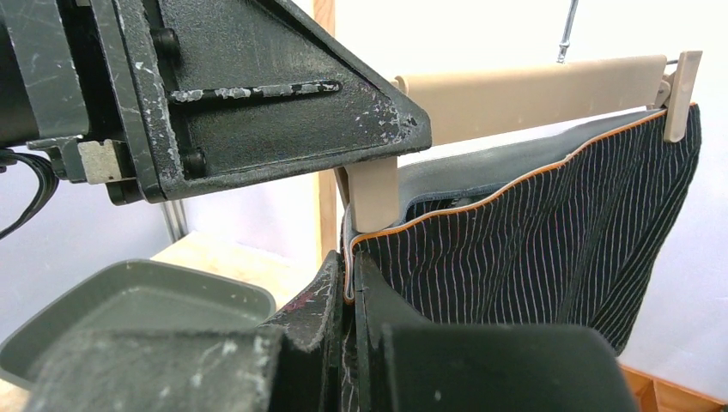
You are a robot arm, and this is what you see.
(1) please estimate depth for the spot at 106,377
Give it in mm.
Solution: 31
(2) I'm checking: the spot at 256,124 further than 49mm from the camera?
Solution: Yes.
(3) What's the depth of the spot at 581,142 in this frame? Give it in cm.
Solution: 18.8
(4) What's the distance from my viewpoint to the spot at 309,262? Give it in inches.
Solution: 30.0
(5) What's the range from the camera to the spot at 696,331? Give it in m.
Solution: 0.477
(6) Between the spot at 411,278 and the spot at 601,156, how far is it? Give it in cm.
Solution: 12.1
